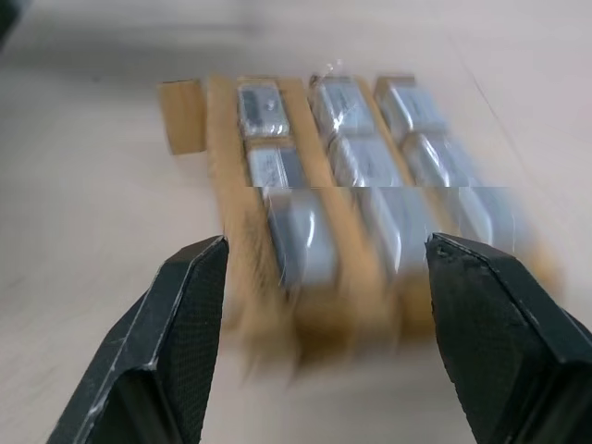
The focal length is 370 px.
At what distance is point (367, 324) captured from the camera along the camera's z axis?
0.138 metres

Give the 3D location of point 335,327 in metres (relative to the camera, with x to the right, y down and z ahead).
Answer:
(0.017, 0.040, 0.137)

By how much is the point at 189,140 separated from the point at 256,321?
0.140 m

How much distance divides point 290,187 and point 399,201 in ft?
0.165

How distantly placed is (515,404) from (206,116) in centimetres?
19.4

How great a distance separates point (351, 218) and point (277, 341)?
0.066 meters

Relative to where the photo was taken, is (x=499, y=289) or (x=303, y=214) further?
(x=303, y=214)

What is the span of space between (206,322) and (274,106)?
5.90 inches

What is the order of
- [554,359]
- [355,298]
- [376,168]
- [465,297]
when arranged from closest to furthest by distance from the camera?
1. [554,359]
2. [465,297]
3. [355,298]
4. [376,168]

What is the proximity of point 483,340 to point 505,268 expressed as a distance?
0.015m

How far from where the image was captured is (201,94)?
8.38 inches

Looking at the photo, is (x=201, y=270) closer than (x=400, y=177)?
Yes

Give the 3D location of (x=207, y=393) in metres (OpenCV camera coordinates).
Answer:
(-0.018, 0.037, 0.078)

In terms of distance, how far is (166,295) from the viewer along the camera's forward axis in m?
0.067

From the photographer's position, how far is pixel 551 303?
0.063m

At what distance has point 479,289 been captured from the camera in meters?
0.073

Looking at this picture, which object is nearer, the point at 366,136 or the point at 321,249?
the point at 321,249

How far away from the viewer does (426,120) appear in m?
0.211

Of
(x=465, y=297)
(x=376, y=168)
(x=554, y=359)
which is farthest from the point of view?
(x=376, y=168)

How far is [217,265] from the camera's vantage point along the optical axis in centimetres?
9.4

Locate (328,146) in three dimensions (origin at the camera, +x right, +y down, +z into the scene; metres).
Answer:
(0.020, -0.040, 0.196)

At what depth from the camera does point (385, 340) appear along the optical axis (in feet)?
0.457

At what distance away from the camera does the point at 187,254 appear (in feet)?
0.271
